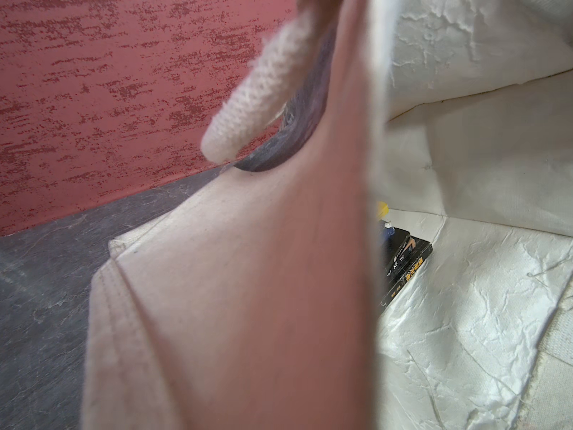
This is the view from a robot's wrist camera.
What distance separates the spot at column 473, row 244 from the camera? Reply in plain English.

Looking through the camera, the spot at column 473, row 244 is about 0.287 m away.

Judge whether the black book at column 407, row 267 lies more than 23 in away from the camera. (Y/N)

N

